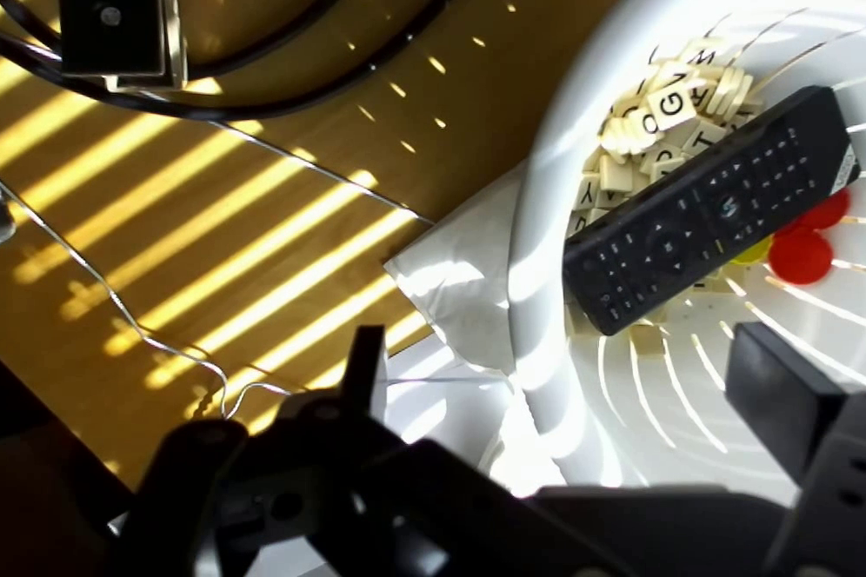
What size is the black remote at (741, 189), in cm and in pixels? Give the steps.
Real span ~ 15.9 cm
Edge pixels: (575, 297), (844, 124)
Apparent span = sqrt((844 - 575)**2 + (297 - 124)**2) = 320 px
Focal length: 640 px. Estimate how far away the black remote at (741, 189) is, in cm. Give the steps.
Distance = focal length * real span / apparent span = 640 * 15.9 / 320 = 31.8 cm
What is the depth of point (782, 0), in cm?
27.3
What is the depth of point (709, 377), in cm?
35.4
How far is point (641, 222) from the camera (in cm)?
31.2
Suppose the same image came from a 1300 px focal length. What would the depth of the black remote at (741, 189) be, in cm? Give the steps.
Distance = focal length * real span / apparent span = 1300 * 15.9 / 320 = 64.6 cm
